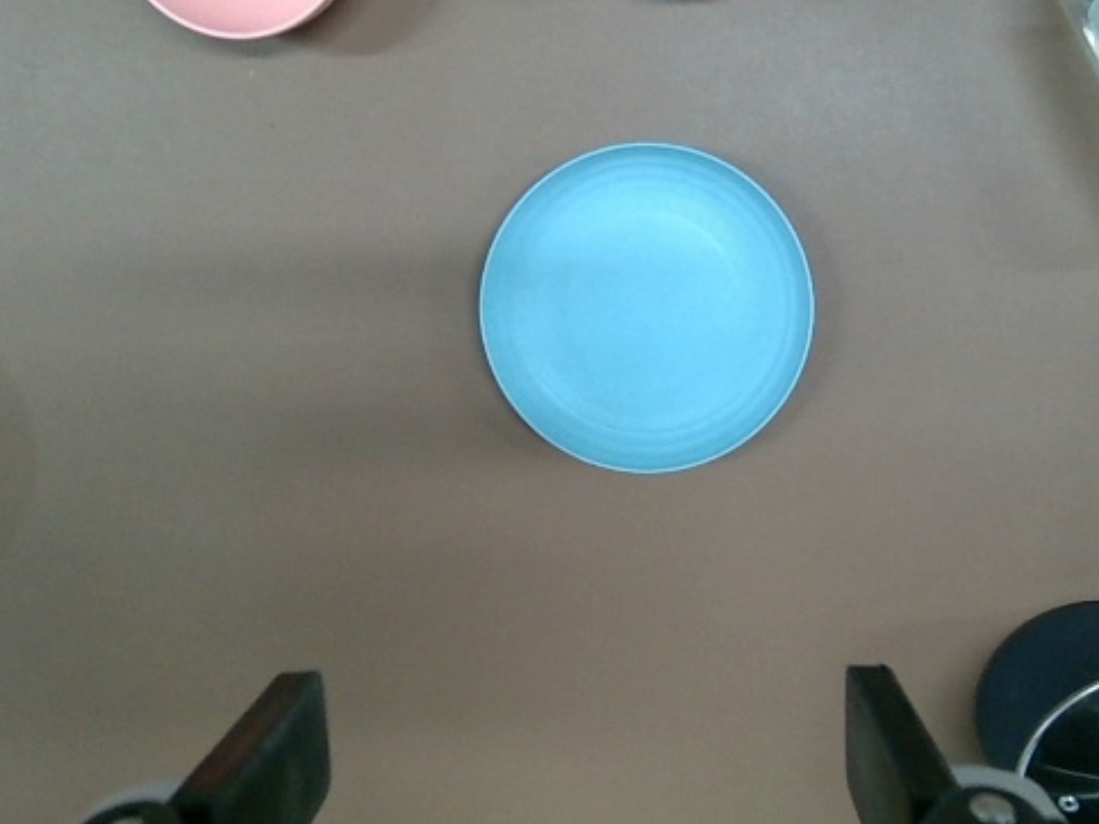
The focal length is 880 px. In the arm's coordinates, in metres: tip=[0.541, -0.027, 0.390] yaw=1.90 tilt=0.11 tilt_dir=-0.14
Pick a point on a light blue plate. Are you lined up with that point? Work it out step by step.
Light blue plate: at (647, 308)
Going straight down, the gripper lands at: (654, 320)
Gap right in the picture: about -0.005 m
Gap up in the picture: about 0.008 m
Picture right, in the arm's axes = (cos(yaw), sin(yaw)) = (cos(1.90), sin(1.90)) = (-0.323, 0.946)
Picture up, in the arm's axes = (-sin(yaw), cos(yaw)) = (-0.946, -0.323)
Move = gap right * picture right + gap up * picture up = -0.005 * (-0.323, 0.946) + 0.008 * (-0.946, -0.323) = (-0.006, -0.007) m
Goal = tip + move = (0.541, -0.027) + (-0.006, -0.007) = (0.535, -0.034) m
Length of the move = sqrt((-0.006)^2 + (-0.007)^2) = 0.009 m
Lined up (within 0.02 m)? 0.009 < 0.02, so yes
